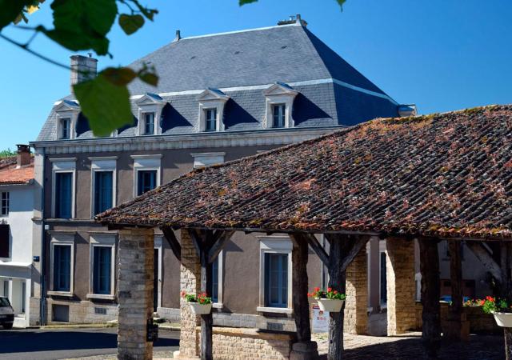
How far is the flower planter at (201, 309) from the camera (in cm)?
1347.7
